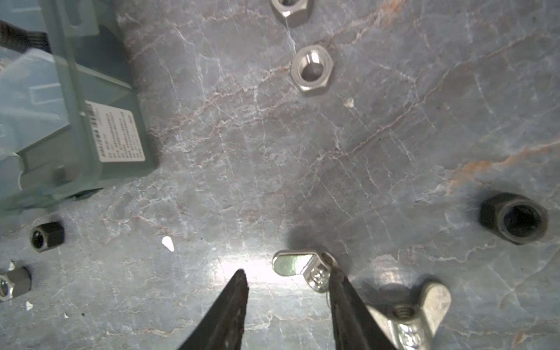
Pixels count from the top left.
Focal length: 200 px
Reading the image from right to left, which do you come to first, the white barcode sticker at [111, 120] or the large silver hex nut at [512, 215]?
The large silver hex nut.
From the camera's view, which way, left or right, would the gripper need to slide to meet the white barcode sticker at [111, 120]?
Left.
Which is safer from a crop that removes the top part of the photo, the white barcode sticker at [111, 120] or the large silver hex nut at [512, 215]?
The large silver hex nut.
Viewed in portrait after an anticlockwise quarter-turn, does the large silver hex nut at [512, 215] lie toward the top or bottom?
Top.
